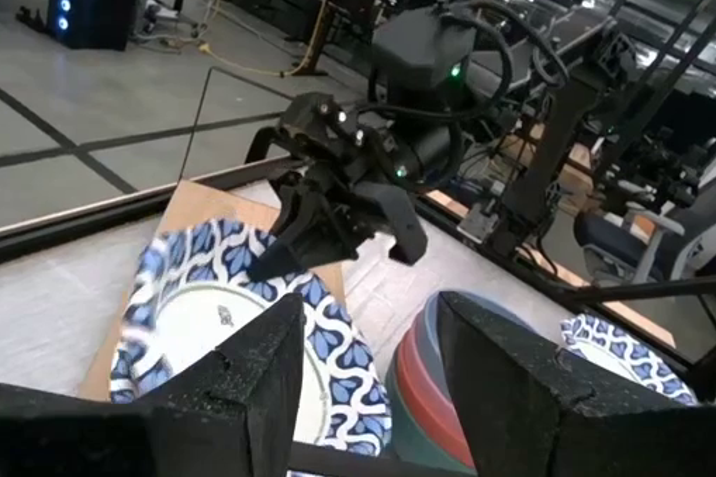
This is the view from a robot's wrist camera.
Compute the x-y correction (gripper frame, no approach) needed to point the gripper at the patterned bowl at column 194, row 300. left by 108mm, then down by 101mm
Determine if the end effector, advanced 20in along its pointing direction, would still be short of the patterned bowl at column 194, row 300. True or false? false
